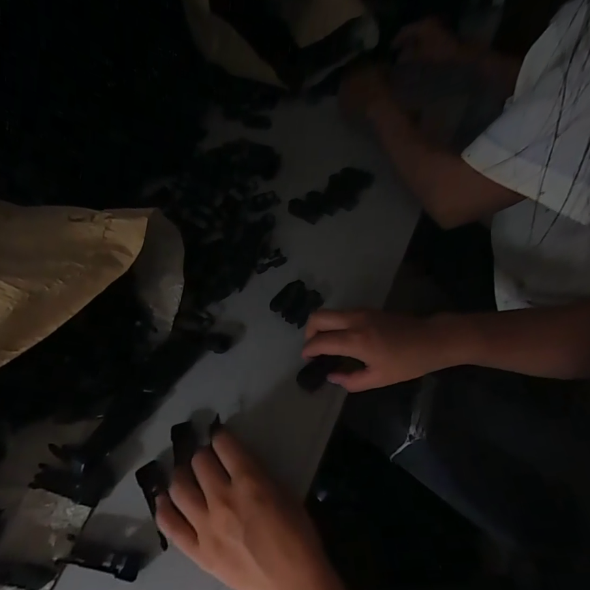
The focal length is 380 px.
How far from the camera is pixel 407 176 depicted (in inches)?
19.87

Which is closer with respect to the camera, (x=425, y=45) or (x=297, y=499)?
(x=297, y=499)

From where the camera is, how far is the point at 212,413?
368 millimetres

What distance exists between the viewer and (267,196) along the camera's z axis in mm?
544

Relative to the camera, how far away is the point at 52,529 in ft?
1.047

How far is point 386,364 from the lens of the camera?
34.1cm

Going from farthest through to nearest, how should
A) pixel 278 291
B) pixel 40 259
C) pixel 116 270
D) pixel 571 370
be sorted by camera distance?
pixel 278 291 → pixel 571 370 → pixel 116 270 → pixel 40 259

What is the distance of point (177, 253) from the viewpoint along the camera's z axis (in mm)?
412

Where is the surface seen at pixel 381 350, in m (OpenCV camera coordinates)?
(0.076, 0.049, 0.336)

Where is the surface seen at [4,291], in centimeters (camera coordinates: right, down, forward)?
(-19.7, -0.2, 26.0)

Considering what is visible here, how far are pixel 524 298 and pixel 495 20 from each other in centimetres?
78.8

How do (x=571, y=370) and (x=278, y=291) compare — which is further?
(x=278, y=291)

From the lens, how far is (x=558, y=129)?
0.345 metres

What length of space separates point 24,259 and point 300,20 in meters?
0.772

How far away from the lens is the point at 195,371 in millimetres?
396

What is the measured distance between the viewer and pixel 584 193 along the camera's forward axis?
35.5 centimetres

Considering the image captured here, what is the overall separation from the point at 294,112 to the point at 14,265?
1.888 ft

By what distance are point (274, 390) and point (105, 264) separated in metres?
0.195

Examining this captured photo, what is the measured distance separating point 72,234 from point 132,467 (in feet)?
0.685

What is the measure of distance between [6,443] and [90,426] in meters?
0.073

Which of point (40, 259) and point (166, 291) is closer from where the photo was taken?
point (40, 259)

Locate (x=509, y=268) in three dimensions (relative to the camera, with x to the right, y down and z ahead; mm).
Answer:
(293, -37, 522)

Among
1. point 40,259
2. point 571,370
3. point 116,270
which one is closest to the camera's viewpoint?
point 40,259
